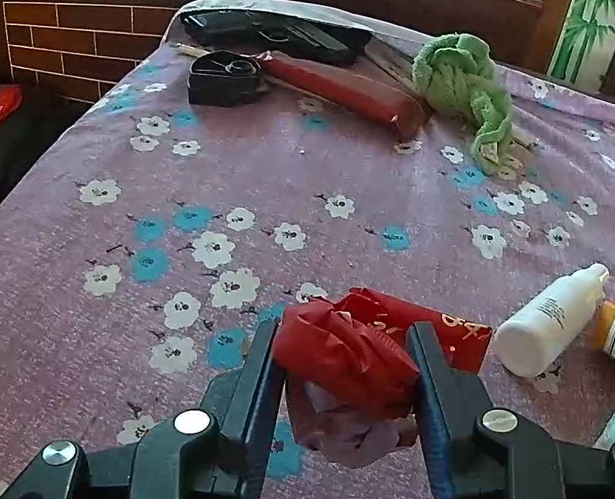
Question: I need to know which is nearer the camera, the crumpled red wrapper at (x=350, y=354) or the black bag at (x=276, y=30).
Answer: The crumpled red wrapper.

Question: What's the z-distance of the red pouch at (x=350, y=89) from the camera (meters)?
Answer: 0.349 meters.

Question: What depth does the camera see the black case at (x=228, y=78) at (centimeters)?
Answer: 34.2 centimeters.

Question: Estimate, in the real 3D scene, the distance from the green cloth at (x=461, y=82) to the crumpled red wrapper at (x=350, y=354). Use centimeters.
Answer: 33.7 centimeters.

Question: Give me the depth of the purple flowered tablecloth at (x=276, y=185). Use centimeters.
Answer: 28.2 centimeters.

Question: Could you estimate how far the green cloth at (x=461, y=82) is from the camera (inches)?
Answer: 14.1 inches.

